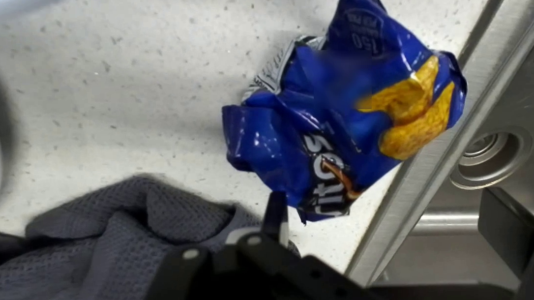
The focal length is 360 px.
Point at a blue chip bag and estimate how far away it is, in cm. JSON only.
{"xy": [355, 95], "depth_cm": 14.3}
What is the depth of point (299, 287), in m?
0.09
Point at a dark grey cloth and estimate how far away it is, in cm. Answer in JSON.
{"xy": [82, 262], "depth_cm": 24.5}
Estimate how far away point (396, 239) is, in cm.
36.2
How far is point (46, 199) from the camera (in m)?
0.24
